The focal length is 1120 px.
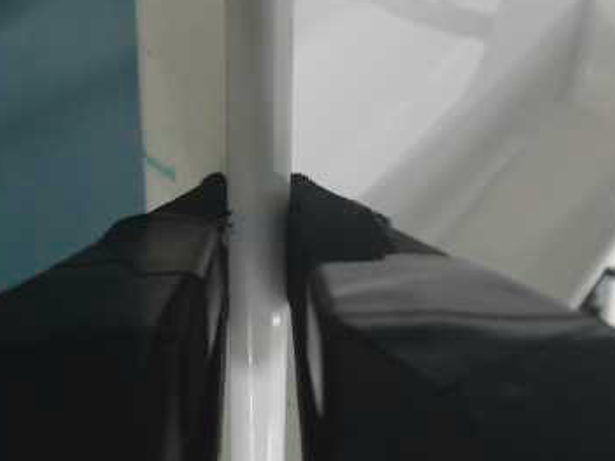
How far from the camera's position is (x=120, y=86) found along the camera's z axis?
45.0cm

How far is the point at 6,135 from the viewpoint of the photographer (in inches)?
15.88

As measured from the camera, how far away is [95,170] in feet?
1.480

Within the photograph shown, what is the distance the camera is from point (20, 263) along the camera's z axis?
428 millimetres

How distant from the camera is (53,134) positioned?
1.393 feet

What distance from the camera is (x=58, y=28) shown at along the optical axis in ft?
1.347
